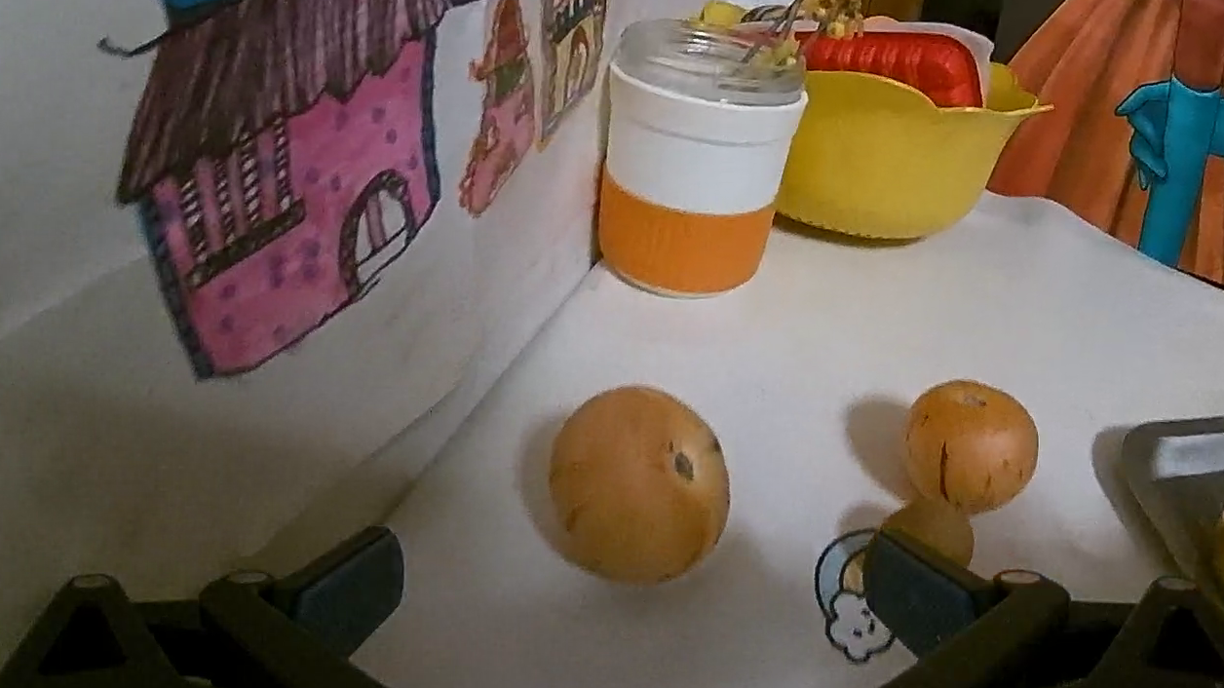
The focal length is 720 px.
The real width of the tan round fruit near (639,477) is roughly 46 mm.
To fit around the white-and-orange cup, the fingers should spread 75 mm.
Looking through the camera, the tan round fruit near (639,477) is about 171 mm away.
